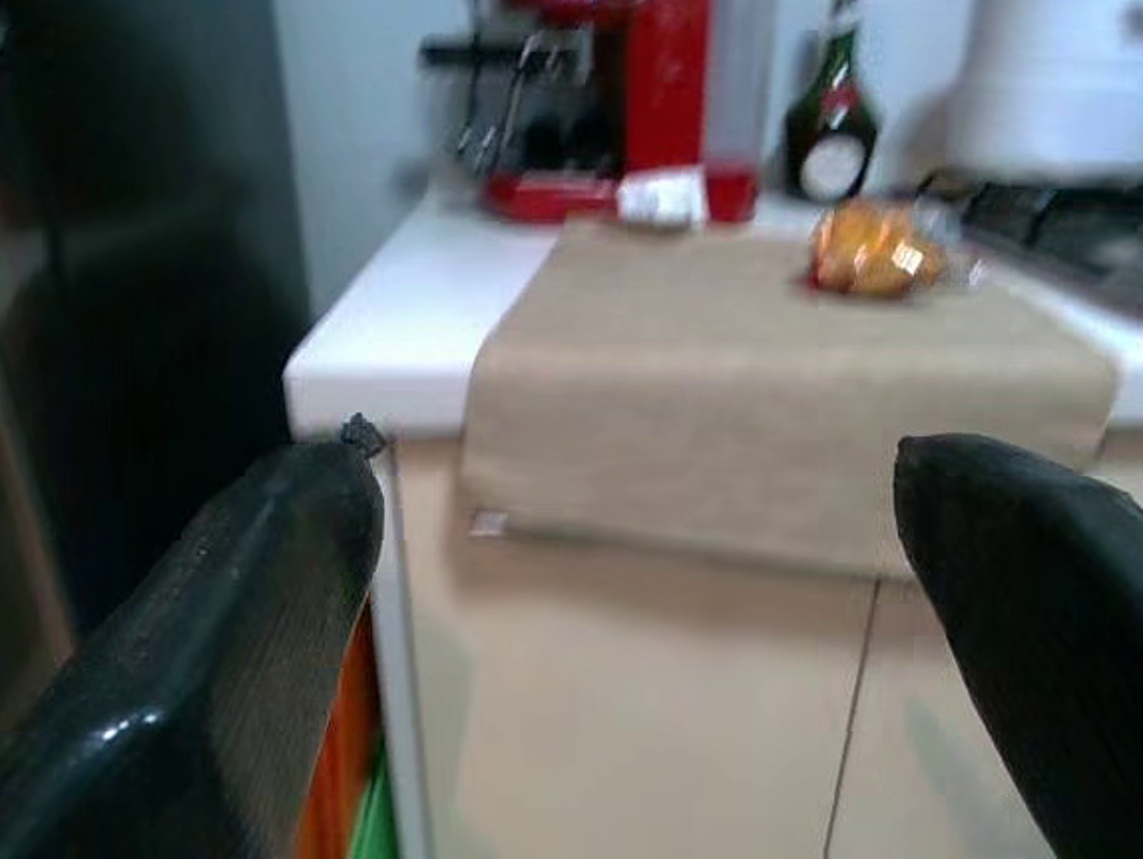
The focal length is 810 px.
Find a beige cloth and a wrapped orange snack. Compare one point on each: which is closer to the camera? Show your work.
Beige cloth: pixel (783, 401), depth ≈ 41.3 cm
Wrapped orange snack: pixel (881, 250), depth ≈ 48.7 cm
Comparison: 41.3 < 48.7
Answer: beige cloth
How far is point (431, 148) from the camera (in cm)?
87.5
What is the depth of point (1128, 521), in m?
0.071
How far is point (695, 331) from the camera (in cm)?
45.6
